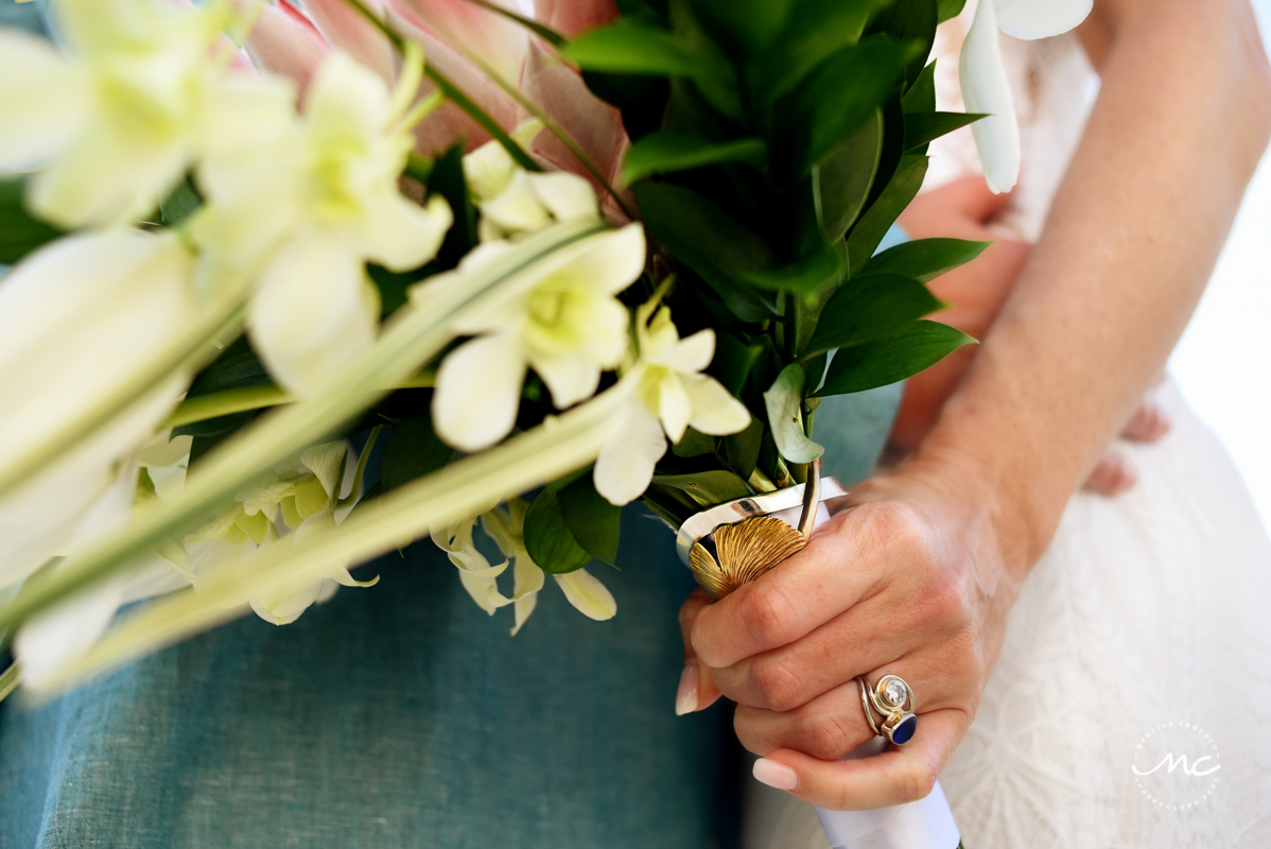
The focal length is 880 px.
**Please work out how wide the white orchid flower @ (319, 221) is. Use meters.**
0.070 m

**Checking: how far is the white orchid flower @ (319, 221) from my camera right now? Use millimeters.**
187 mm

